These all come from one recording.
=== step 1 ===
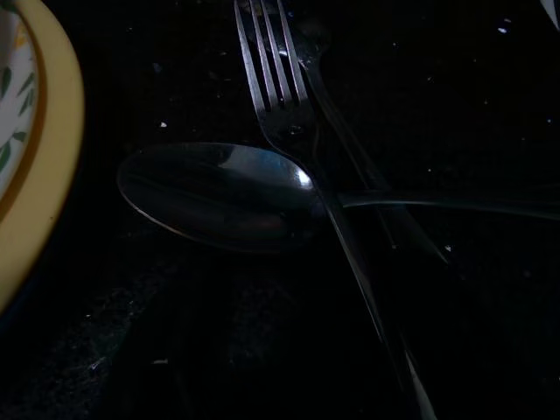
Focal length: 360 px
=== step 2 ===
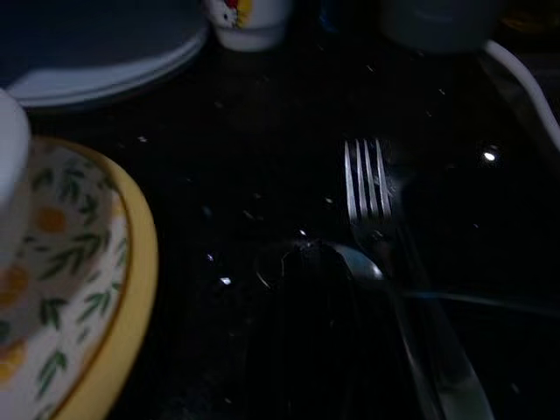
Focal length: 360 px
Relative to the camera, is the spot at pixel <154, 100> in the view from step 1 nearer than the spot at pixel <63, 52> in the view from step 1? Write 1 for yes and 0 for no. 0
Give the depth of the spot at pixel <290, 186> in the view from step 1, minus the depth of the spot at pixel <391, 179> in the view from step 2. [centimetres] -10.1
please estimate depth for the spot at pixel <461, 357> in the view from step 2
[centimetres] 14.5
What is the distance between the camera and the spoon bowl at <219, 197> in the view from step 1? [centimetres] 11.1
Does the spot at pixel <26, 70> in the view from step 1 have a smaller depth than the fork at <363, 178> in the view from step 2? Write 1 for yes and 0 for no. 1
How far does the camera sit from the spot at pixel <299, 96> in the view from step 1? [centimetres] 13.9
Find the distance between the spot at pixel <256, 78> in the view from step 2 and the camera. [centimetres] 30.3
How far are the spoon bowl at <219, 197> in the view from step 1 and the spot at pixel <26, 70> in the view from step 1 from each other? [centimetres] 7.7
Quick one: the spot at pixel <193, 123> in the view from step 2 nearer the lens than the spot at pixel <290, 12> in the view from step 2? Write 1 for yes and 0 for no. 1
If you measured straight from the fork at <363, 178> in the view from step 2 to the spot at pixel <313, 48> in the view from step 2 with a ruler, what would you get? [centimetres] 18.5
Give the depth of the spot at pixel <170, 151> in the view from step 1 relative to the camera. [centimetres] 11.4
